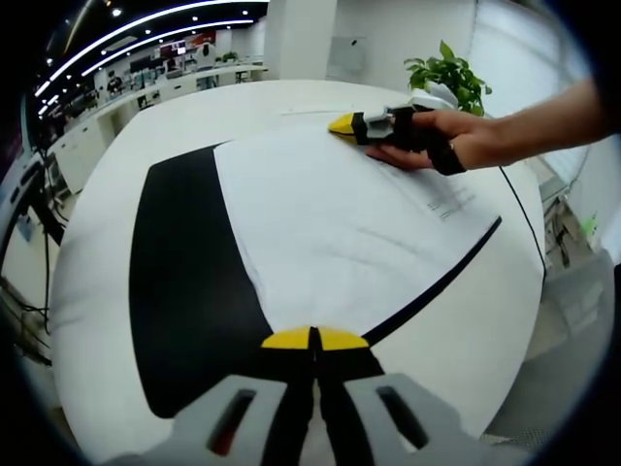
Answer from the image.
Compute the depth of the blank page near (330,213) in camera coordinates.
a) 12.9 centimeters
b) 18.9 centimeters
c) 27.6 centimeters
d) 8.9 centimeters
b
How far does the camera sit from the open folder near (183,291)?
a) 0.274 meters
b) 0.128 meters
b
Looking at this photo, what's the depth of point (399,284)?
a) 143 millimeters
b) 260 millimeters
a
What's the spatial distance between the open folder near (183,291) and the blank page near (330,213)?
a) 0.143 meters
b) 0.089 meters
a
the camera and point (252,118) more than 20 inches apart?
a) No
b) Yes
a
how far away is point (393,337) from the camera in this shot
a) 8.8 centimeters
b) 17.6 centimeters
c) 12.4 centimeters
c
